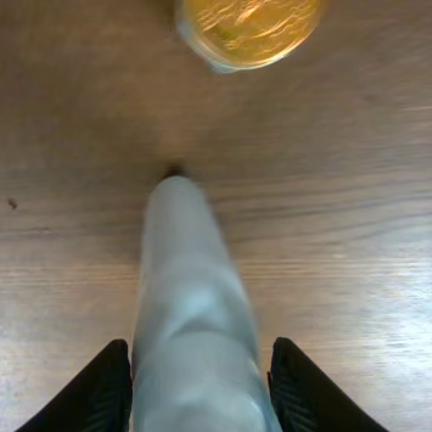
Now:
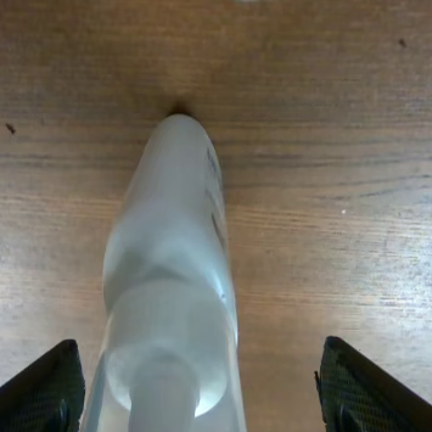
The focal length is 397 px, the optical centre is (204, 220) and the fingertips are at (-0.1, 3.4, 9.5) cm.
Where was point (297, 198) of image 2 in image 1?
[291, 247]
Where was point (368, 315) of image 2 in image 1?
[377, 360]
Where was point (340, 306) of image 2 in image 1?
[347, 352]
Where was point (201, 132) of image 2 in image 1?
[198, 191]
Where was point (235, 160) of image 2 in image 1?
[228, 216]
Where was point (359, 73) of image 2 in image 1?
[335, 128]
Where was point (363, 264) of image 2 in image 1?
[365, 307]
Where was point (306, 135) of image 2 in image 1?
[292, 187]
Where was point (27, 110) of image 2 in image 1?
[27, 185]
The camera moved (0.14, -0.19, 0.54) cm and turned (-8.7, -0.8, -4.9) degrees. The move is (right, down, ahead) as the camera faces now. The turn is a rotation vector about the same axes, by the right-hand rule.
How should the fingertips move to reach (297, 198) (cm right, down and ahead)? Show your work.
Match in image 1: (291, 247)
Lens distortion: small
Without the rotation = (291, 247) rotated by (8.7, 0.8, 4.9) degrees = (297, 194)
Disparity in y = 194 − 198 = -4 px, too small to triangulate
Depth ≈ 18.6 cm
Right of the camera = (x − centre x) × depth / focal length = (297 − 204) × 18.6 / 397 = 4.4 cm
Down from the camera = (y − centre y) × depth / focal length = (198 − 220) × 18.6 / 397 = -1.0 cm
Offset = (right, down, depth) − fingertips = (4.4, -1.0, 18.6) − (-0.1, 3.4, 9.5) = (4.5, -4.4, 9.1) cm
Between the fingers? no
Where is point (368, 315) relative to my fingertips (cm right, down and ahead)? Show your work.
Match in image 1: (377, 360)
Lens distortion: small
Without the rotation = (377, 360) rotated by (8.7, 0.8, 4.9) degrees = (366, 310)
Disparity in y = 310 − 315 = -5 px, too small to triangulate
Depth ≈ 21.8 cm
Right of the camera = (x − centre x) × depth / focal length = (368 − 204) × 21.8 / 397 = 9.0 cm
Down from the camera = (y − centre y) × depth / focal length = (315 − 220) × 21.8 / 397 = 5.2 cm
Offset = (right, down, depth) − fingertips = (9.0, 5.2, 21.8) − (-0.1, 3.4, 9.5) = (9.1, 1.8, 12.3) cm
Between the fingers? no
